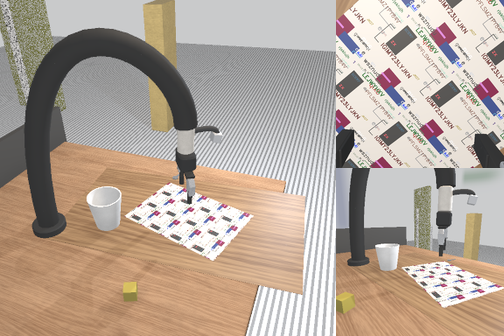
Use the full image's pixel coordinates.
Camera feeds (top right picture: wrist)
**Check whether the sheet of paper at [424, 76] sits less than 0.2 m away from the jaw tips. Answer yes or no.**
Yes.

